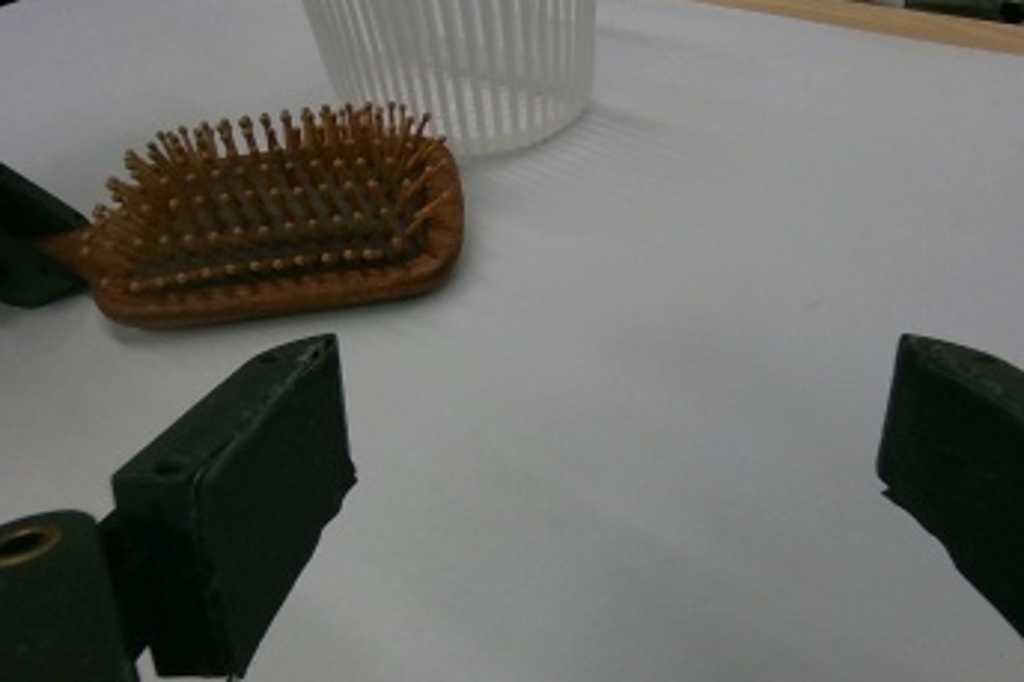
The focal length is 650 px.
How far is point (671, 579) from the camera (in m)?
0.152
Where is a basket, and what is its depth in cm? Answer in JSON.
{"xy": [453, 46], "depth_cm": 24.7}
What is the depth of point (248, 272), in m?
0.221
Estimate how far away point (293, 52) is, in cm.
38.2
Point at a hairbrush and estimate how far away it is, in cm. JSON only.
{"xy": [275, 218], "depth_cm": 22.9}
